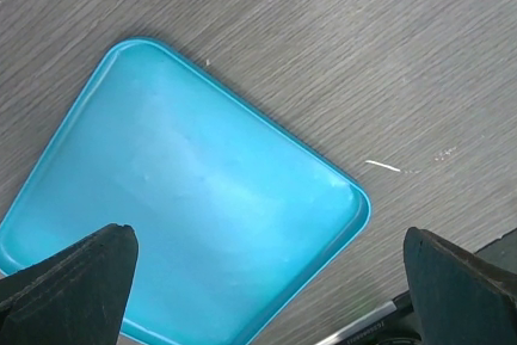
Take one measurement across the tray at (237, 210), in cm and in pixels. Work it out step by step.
Real size ≈ 18.7 cm
Edges: (53, 138), (292, 298)
Size in pixels = √((292 - 53)² + (298 - 138)²) = 288 px
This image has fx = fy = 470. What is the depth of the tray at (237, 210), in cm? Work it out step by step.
Depth = focal length · real size / size in pixels = 470 · 18.7 / 288 = 30.5 cm
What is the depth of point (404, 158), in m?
0.29
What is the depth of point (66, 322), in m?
0.10
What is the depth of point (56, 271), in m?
0.10
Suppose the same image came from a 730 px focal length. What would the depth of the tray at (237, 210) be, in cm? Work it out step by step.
Depth = focal length · real size / size in pixels = 730 · 18.7 / 288 = 47.4 cm
